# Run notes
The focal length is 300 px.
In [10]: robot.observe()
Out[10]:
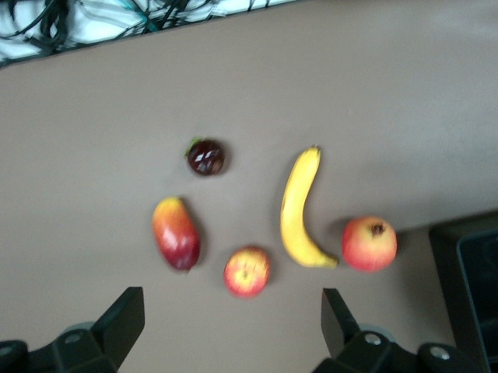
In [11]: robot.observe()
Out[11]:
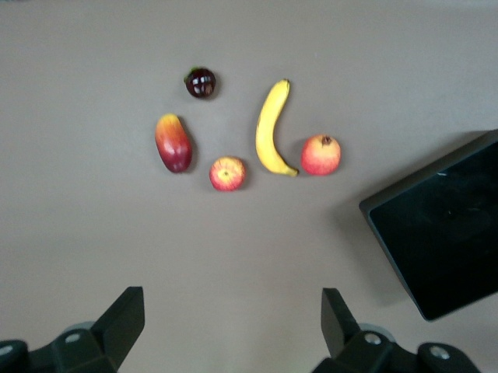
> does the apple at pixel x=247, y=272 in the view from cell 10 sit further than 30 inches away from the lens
No.
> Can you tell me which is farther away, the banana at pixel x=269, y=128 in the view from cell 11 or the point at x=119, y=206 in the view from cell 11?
point at x=119, y=206 in the view from cell 11
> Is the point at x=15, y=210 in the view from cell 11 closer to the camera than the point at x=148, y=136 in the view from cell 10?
No.
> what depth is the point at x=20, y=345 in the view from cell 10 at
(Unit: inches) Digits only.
3.9
